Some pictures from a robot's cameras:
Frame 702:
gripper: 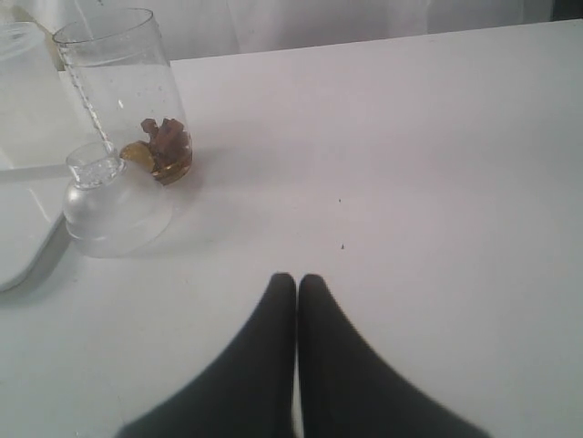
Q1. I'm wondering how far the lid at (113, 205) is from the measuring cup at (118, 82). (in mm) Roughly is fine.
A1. Approximately 106 mm

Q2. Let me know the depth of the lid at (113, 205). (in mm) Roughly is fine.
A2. Approximately 375 mm

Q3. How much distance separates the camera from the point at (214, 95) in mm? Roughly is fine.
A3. Approximately 643 mm

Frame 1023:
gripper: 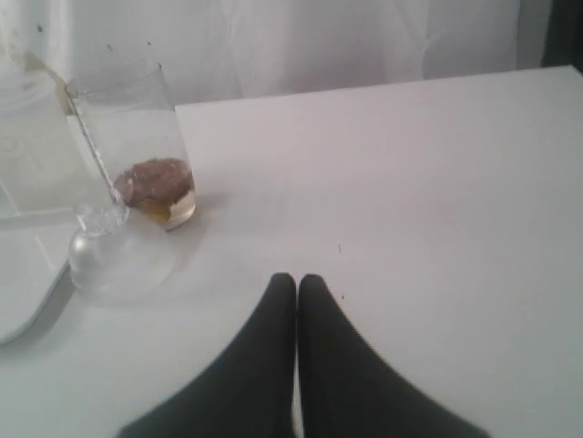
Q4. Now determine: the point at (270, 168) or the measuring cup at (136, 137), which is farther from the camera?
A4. The point at (270, 168)

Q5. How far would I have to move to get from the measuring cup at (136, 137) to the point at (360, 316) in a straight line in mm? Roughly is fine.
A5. Approximately 251 mm

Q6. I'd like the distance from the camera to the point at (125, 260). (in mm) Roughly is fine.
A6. Approximately 386 mm

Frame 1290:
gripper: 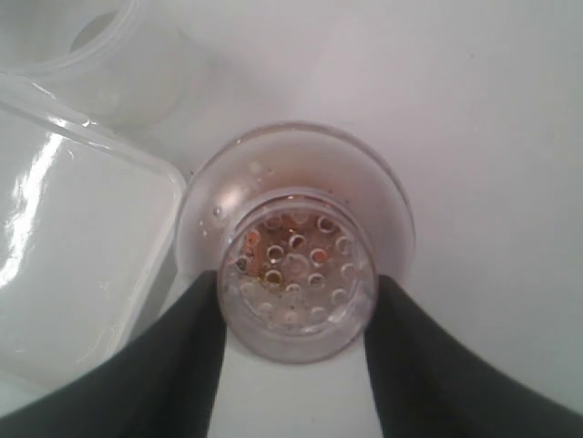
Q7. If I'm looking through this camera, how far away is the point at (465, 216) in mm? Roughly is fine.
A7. Approximately 329 mm

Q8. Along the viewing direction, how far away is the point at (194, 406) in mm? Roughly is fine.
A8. Approximately 102 mm

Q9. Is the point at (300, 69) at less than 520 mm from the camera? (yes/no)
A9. Yes

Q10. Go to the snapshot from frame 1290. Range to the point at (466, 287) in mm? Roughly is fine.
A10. Approximately 325 mm

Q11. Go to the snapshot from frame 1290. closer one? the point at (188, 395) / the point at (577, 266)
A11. The point at (188, 395)

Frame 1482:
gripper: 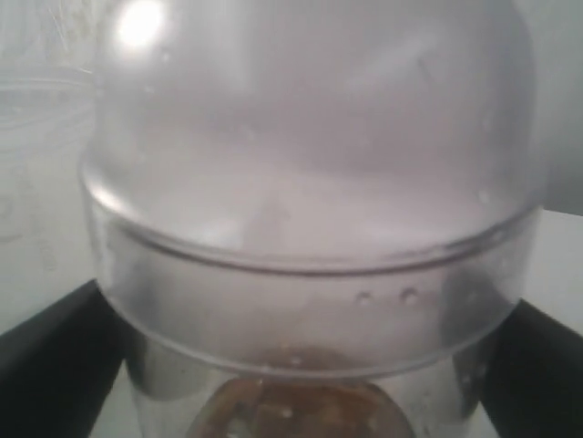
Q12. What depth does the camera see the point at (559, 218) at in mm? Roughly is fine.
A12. Approximately 366 mm

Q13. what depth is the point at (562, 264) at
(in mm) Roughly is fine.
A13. Approximately 306 mm

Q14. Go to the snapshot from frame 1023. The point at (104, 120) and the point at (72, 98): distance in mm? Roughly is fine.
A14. Approximately 31 mm

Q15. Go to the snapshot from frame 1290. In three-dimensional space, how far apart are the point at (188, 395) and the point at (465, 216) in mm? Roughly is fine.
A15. Approximately 278 mm

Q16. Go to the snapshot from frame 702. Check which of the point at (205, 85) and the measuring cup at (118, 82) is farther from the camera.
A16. The point at (205, 85)

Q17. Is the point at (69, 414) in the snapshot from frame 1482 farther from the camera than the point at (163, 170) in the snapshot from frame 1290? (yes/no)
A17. No

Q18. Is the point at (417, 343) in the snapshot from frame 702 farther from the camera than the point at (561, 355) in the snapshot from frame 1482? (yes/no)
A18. Yes

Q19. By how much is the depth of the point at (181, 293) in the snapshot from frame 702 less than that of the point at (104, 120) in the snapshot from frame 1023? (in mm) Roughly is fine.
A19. 52 mm

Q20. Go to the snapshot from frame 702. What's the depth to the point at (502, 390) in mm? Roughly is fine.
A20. Approximately 246 mm

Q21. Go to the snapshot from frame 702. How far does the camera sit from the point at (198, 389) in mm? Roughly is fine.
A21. Approximately 69 mm

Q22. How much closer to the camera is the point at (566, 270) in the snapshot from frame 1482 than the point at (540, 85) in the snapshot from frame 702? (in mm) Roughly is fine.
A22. 215 mm

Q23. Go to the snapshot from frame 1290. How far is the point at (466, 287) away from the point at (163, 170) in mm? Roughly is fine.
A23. Approximately 232 mm

